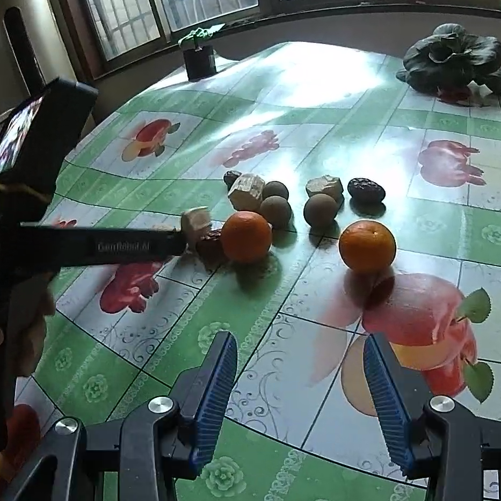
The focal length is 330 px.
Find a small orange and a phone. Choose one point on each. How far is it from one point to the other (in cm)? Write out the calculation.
Small orange: at (368, 247), depth ≈ 18.4 cm
Phone: at (35, 139), depth ≈ 11.2 cm
Difference across the image ≈ 16.9 cm
Depth difference = 18.4 - 11.2 = 7.2 cm
Straight-line distance = √(difference across the image² + depth difference²) = √(16.9² + 7.2²) = 18.4 cm
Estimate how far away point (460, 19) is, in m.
0.863
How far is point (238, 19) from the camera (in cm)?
128.0
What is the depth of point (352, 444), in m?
0.130
